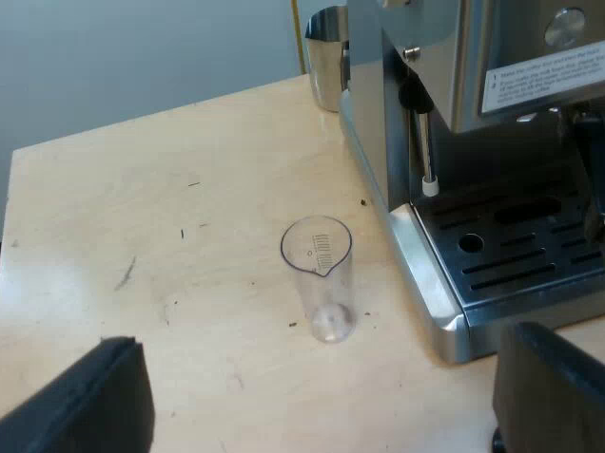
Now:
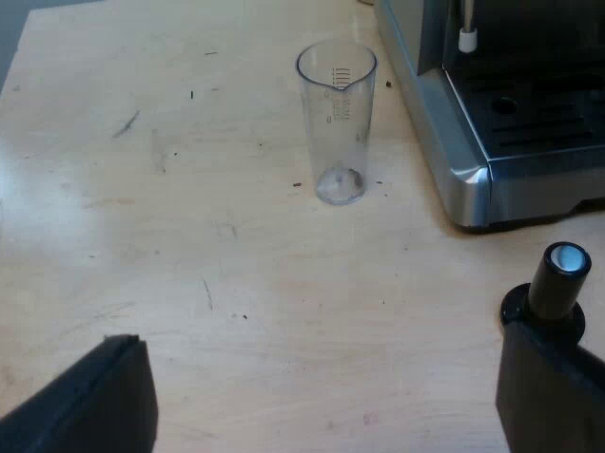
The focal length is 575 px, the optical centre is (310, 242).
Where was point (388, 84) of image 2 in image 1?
[362, 202]
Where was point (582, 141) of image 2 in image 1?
[545, 277]
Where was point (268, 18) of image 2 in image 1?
[243, 138]
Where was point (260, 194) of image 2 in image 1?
[259, 338]
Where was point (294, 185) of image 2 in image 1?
[290, 326]
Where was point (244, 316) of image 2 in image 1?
out of view
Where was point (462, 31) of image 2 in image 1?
[424, 180]
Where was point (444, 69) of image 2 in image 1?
[413, 205]
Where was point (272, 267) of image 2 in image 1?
[281, 419]
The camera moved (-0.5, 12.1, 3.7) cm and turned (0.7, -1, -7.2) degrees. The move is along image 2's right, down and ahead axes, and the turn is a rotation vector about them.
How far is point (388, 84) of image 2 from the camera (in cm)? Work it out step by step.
In image 1: (362, 202)
Lens distortion: small
Corrected for the turn = (362, 202) rotated by (-0.7, 1, 7.2) degrees = (376, 216)
Disparity in y = 216 - 84 = 132 px
Pixels from centre = 216 - 242 = -26 px
Depth = (focal length × move down - pixels from centre × move ahead) / disparity = (575 × 12.1 - (-26) × 3.7) / 132 = (6957.5 - (-96.2)) / 132 = 7053.7 / 132 = 53.4 cm
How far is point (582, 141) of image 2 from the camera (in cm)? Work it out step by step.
In image 1: (545, 277)
Lens distortion: small
Corrected for the turn = (545, 277) rotated by (-0.7, 1, 7.2) degrees = (550, 314)
Disparity in y = 314 - 141 = 173 px
Pixels from centre = 314 - 242 = 72 px
Depth = (focal length × move down - pixels from centre × move ahead) / disparity = (575 × 12.1 - 72 × 3.7) / 173 = (6957.5 - 266.4) / 173 = 6691.1 / 173 = 38.7 cm
